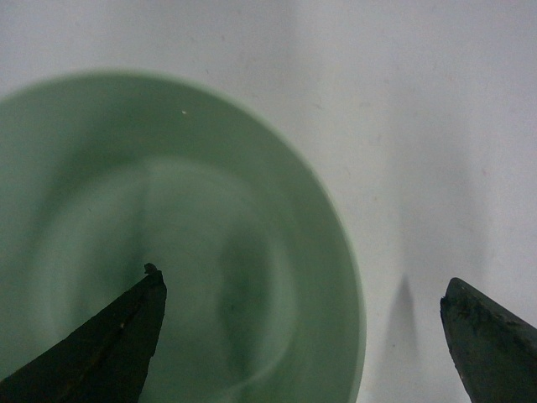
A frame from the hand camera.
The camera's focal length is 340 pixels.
Forward distance along the gripper's axis, fingertips to the green bowl at pixel 131,170? (in cm)
Answer: 3.0 cm or so.
How far must the arm move sideways so the gripper is aligned with the green bowl at pixel 131,170? (in cm)
Answer: Just about 6.0 cm to the left.
Where is the green bowl at pixel 131,170 vertically relative to where my hand is pointing, in the wrist camera image? (in cm)
Answer: Go 2.4 cm up.
